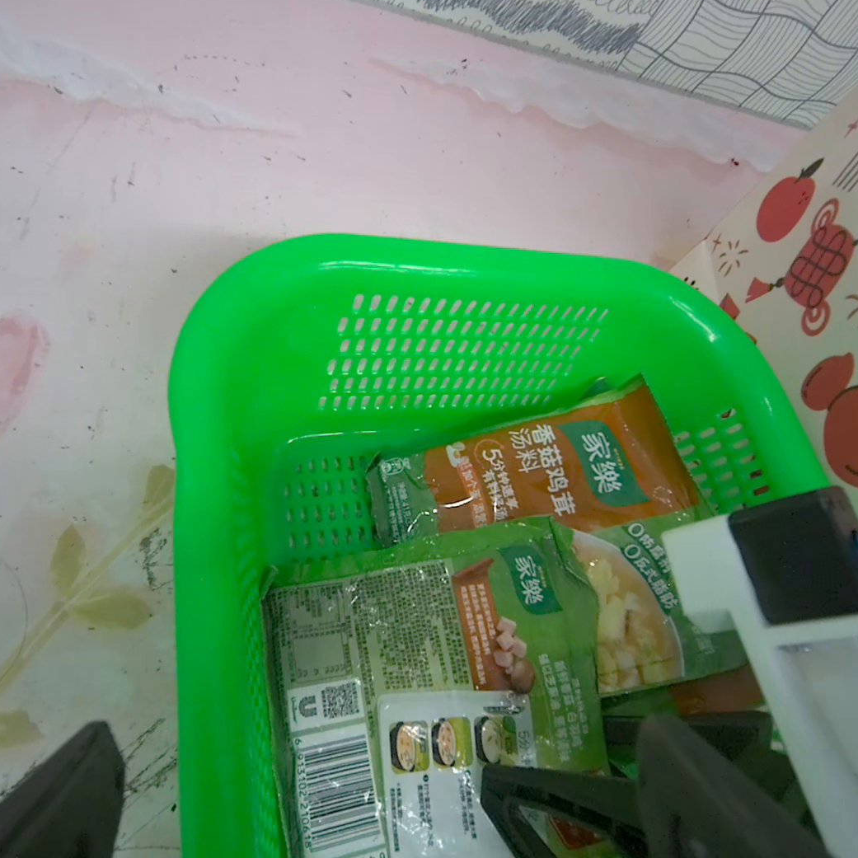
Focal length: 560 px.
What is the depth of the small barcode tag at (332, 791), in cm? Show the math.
Actual size: about 2.9 cm
Endpoints: (297, 797), (374, 786)
Size in the image = sqrt((374 - 297)^2 + (797 - 786)^2) = 78 px
Depth = focal length * actual size / size in the image = 560 * 2.9 / 78 = 20.8 cm
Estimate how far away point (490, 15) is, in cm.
49.7
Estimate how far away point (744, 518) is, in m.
0.160
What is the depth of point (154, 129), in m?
0.329
